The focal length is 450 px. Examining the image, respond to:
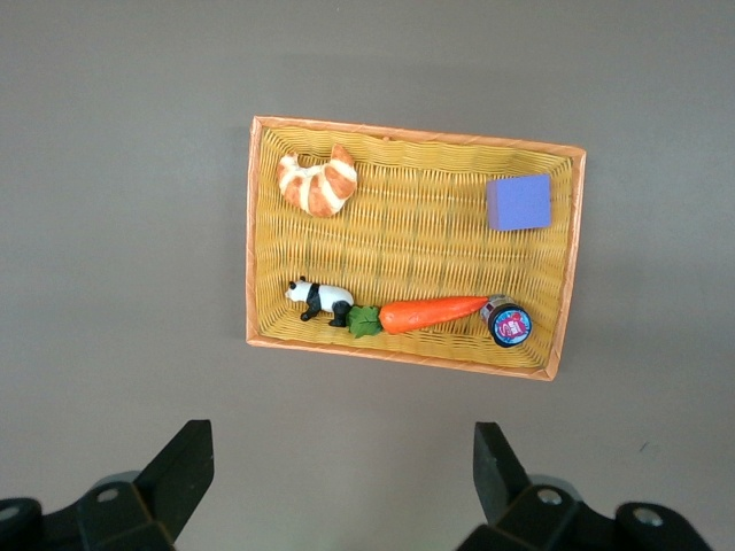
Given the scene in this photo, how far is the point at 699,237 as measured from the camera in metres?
0.578

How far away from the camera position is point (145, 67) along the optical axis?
59.4 cm

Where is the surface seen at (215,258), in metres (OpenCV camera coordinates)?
(-0.220, -0.030, 0.626)

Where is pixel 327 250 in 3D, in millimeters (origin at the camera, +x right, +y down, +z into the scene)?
(-59, -40, 611)

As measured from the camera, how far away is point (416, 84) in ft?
1.886

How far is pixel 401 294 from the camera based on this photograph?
61.1 centimetres

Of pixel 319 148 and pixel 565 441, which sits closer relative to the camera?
pixel 319 148

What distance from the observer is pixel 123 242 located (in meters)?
0.632

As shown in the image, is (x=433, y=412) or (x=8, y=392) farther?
(x=8, y=392)

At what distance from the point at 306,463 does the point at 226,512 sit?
15.5 cm

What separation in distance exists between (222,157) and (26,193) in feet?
0.961

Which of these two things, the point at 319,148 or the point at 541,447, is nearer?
the point at 319,148

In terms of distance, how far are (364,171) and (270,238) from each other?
154 mm

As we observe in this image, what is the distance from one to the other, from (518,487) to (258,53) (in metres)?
0.615

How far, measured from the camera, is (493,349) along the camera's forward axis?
0.592 meters

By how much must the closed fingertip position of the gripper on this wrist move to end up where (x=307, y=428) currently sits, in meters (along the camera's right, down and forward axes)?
(-0.084, 0.156, 0.490)

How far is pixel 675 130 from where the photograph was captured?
56.1 centimetres

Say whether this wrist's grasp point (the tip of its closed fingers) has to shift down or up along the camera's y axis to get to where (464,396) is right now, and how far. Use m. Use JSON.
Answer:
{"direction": "down", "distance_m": 0.103}

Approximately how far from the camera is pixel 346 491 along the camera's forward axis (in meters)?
0.664

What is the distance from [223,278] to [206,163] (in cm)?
16.0

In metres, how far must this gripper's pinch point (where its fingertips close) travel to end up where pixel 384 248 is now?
0.454

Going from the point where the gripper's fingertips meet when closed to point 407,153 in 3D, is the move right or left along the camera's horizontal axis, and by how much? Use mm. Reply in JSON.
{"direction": "right", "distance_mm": 55}

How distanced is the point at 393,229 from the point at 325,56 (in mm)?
241

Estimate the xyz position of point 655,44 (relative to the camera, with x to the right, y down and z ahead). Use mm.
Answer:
(353, -294, 548)

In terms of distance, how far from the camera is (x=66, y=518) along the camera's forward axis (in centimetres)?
10.3
